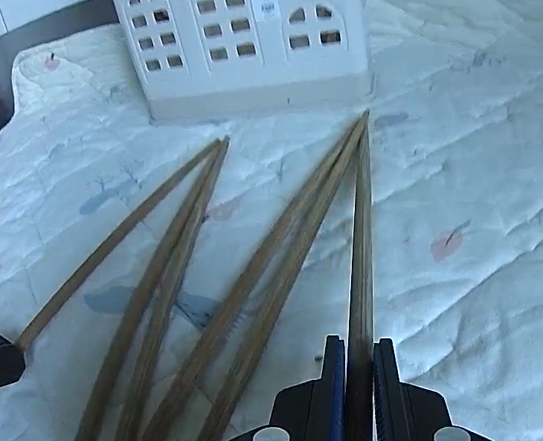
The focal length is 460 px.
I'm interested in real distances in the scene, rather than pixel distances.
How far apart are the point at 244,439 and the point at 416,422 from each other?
0.113ft

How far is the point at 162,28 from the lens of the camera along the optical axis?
32.5 centimetres

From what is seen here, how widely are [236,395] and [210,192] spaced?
0.458 ft

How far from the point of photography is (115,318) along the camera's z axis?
0.211 metres

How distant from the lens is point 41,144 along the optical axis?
432 mm

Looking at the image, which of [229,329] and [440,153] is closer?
[229,329]

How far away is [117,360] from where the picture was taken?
0.189m

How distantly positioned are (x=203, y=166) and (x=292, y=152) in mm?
60

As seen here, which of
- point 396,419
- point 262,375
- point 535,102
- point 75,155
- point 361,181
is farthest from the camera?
point 75,155

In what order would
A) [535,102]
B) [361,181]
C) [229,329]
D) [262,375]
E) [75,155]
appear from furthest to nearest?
1. [75,155]
2. [535,102]
3. [361,181]
4. [229,329]
5. [262,375]

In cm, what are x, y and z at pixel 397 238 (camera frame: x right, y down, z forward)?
(5.8, 0.8, 20.7)

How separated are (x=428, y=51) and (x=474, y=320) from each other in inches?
12.09

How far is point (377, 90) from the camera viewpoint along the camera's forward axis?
33.8cm

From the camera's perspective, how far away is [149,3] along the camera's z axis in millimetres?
313

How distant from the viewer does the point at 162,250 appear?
0.238 metres

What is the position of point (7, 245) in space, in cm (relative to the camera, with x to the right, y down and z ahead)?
(-19.4, 1.6, 29.3)

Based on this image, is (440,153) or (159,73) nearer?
(440,153)

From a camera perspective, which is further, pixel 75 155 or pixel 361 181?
pixel 75 155

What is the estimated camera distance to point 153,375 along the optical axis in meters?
0.179

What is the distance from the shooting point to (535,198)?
0.203 m

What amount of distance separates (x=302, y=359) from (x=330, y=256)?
56mm

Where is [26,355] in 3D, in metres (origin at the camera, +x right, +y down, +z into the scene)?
(-0.131, 0.067, 0.208)

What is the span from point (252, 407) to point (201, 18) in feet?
0.879
